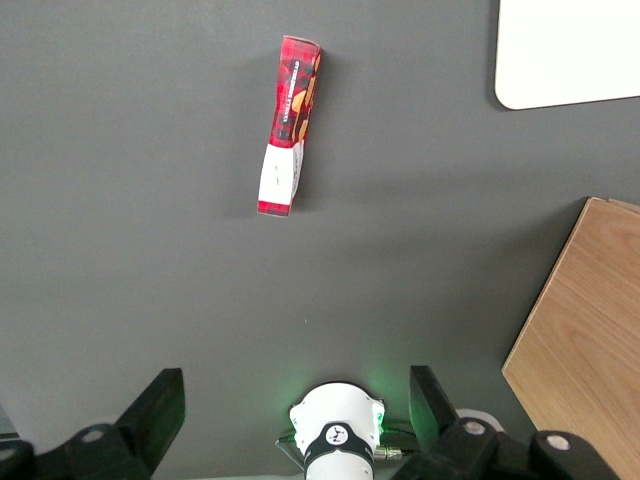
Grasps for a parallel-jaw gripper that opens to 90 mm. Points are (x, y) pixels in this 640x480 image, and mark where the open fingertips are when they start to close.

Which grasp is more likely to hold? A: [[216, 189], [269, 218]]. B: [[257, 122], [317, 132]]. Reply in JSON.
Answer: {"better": "B", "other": "slips"}

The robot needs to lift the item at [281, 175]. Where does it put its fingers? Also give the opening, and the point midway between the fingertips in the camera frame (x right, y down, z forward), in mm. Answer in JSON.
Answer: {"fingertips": [[260, 114], [313, 150]], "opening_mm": 83, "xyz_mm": [-47, -150, 516]}

